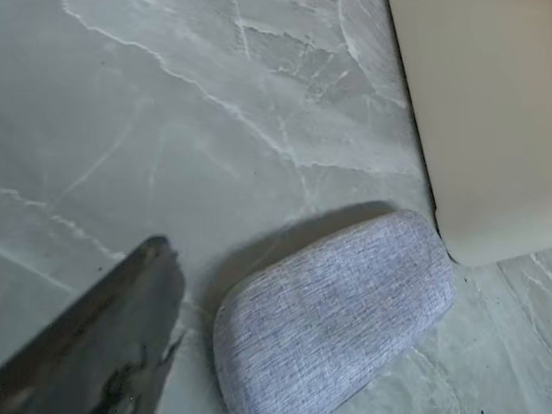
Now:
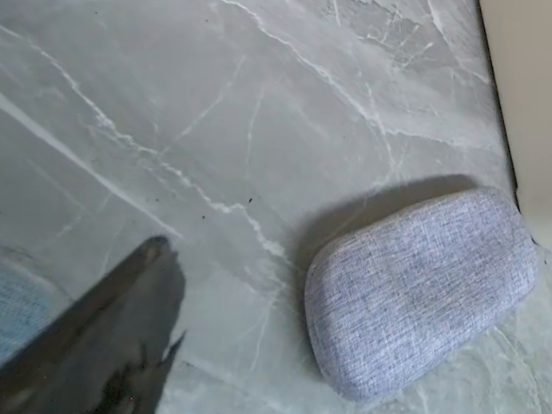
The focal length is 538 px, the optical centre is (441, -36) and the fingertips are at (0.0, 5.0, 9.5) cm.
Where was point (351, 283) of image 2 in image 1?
[261, 320]
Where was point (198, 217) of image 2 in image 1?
[94, 270]
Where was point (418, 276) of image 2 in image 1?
[332, 306]
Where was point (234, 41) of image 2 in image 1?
[133, 83]
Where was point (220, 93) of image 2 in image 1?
[117, 137]
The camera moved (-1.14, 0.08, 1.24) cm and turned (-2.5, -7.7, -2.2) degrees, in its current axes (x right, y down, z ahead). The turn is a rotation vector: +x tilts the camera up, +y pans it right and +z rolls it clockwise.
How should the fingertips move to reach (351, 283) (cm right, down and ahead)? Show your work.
In image 1: (261, 320)
Lens distortion: small
Without the rotation = (261, 320) rotated by (2.5, 7.7, 2.2) degrees = (330, 270)
Parallax in x = 330 - 351 = -21 px
Pixels from centre = 330 - 441 = -111 px
Depth = (focal length * move right - pixels from centre * move ahead) / parallax = (538 * (-1.14) - (-111) * 1.24) / (-21) = (-613.32 - (-137.64)) / (-21) = -475.68 / (-21) = 22.7 cm
Right of the camera ≈ -3.8 cm
Down from the camera ≈ 12.7 cm
Offset = (right, down, depth) - fingertips = (-3.8, 12.7, 22.7) - (0.0, 5.0, 9.5) = (-3.8, 7.7, 13.2) cm
Between the fingers? no
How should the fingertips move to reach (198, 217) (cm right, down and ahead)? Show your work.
In image 1: (94, 270)
Lens distortion: small
Without the rotation = (94, 270) rotated by (2.5, 7.7, 2.2) degrees = (185, 208)
Parallax in x = 185 - 198 = -13 px
Pixels from centre = 185 - 441 = -256 px
Depth = (focal length * move right - pixels from centre * move ahead) / parallax = (538 * (-1.14) - (-256) * 1.24) / (-13) = (-613.32 - (-317.44)) / (-13) = -295.88 / (-13) = 22.8 cm
Right of the camera ≈ -10.3 cm
Down from the camera ≈ 10.1 cm
Offset = (right, down, depth) - fingertips = (-10.3, 10.1, 22.8) - (0.0, 5.0, 9.5) = (-10.3, 5.1, 13.3) cm
Between the fingers? no
